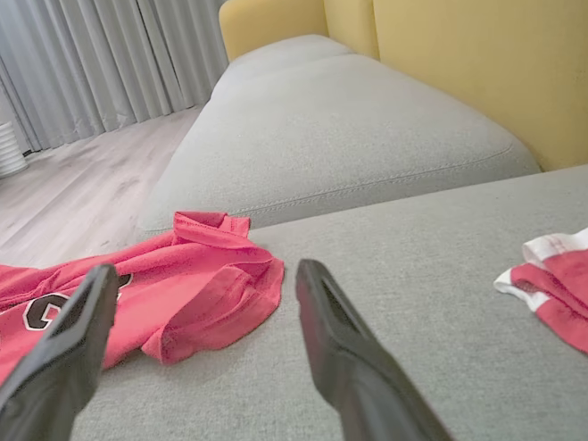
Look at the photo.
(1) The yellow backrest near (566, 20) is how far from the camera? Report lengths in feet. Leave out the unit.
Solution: 1.8
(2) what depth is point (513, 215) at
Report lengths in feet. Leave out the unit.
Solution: 1.2
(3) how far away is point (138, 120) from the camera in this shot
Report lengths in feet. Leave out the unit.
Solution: 11.9
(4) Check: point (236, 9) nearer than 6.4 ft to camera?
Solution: no
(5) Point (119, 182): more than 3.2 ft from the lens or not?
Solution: yes
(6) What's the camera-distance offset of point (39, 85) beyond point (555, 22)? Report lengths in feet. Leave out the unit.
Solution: 9.4
